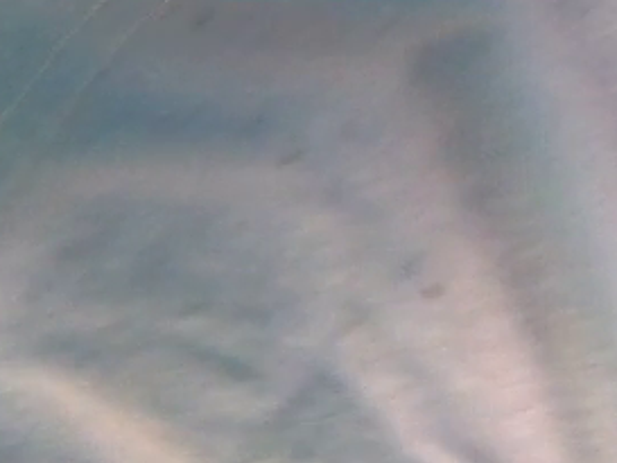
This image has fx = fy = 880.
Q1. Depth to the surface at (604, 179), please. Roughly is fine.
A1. Approx. 16 centimetres

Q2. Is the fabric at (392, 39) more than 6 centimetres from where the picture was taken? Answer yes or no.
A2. Yes

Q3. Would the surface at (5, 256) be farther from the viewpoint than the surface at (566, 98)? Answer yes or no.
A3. No

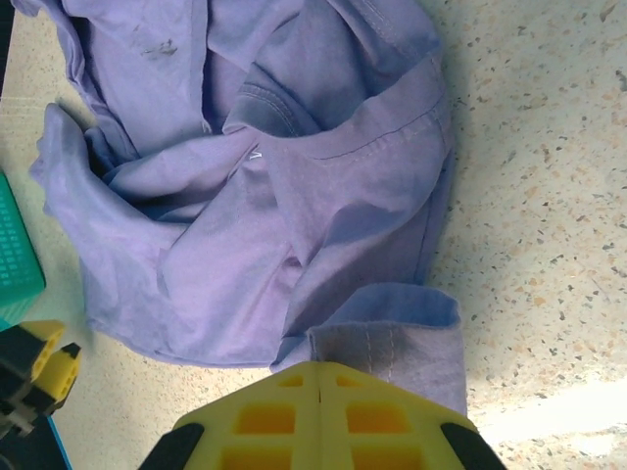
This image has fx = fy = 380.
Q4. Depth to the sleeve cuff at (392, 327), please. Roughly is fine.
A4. Approx. 10 centimetres

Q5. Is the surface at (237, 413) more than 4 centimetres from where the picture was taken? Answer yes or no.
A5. Yes

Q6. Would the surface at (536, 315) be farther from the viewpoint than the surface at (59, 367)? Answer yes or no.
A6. No

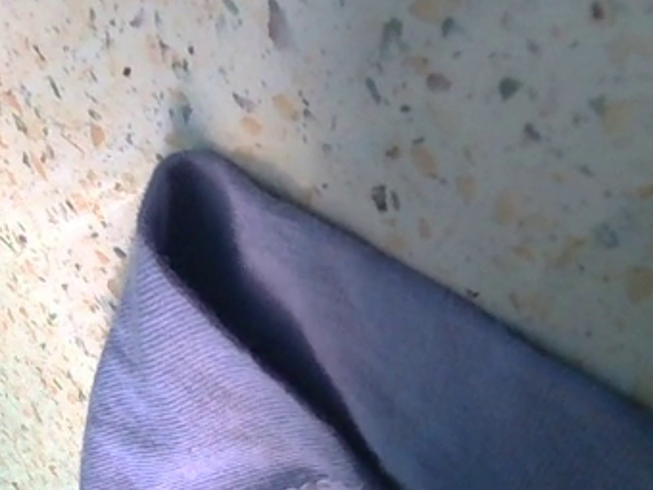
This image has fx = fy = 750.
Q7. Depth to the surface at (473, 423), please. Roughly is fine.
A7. Approx. 7 centimetres

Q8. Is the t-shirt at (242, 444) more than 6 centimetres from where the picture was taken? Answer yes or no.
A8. Yes

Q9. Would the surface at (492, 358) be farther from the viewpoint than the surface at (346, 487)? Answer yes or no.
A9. No

